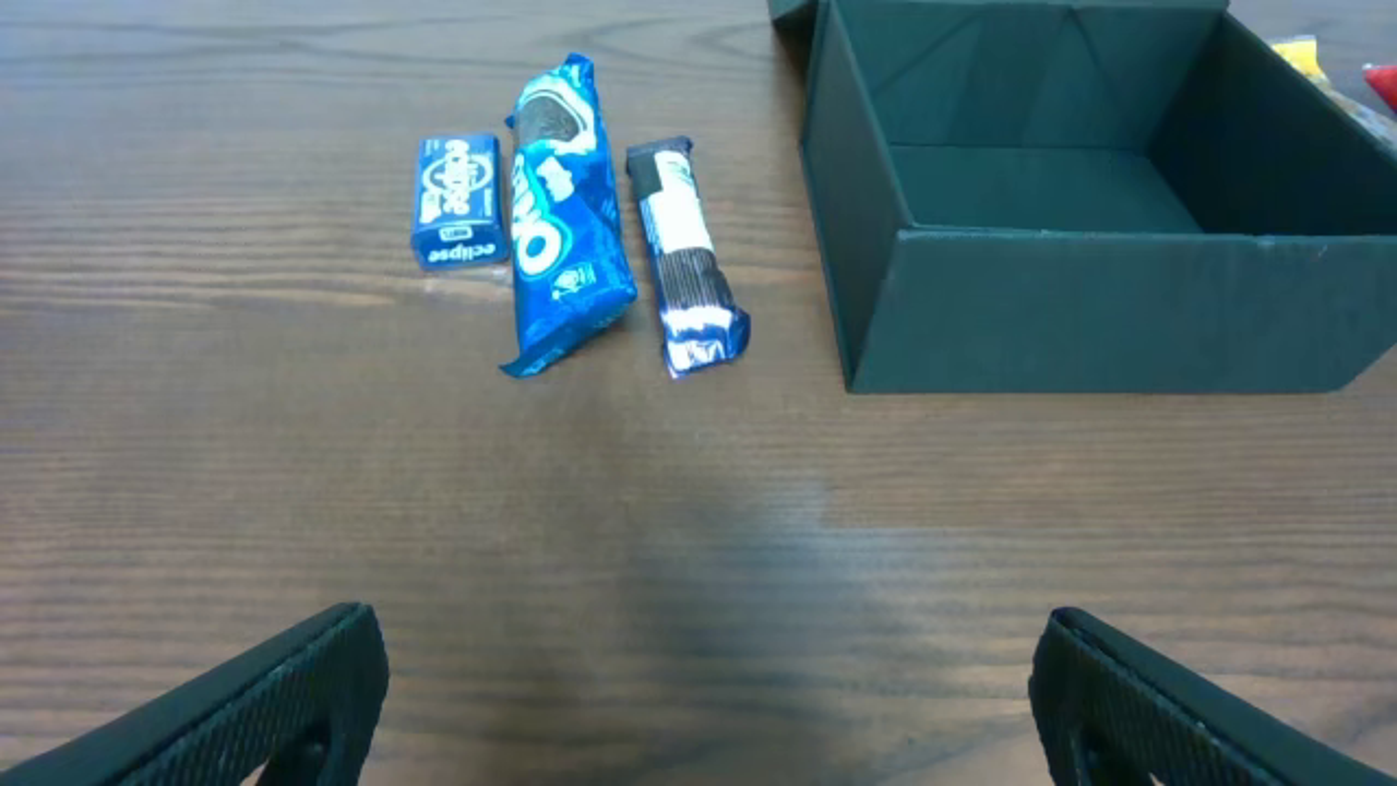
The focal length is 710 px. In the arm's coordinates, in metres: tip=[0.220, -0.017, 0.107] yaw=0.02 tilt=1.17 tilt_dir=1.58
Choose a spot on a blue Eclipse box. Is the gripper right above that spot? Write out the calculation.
Blue Eclipse box: pixel (459, 221)
Going straight down, the gripper lands: below the image
Offset right in the image ≈ -0.103 m
Offset up in the image ≈ 0.217 m
Image right, in the arm's axes = (cos(yaw), sin(yaw)) = (cos(0.02), sin(0.02)) = (1.000, 0.020)
Image up, in the arm's axes = (-sin(yaw), cos(yaw)) = (-0.020, 1.000)
Move = offset right × image right + offset up × image up = -0.103 × (1.000, 0.020) + 0.217 × (-0.020, 1.000) = (-0.107, 0.215) m
Target = tip + move = (0.220, -0.017) + (-0.107, 0.215) = (0.113, 0.198) m
Length of the move = √((-0.107)² + 0.215²) = 0.240 m
Lined up (within 0.02 m)? 0.240 ≥ 0.02, so no
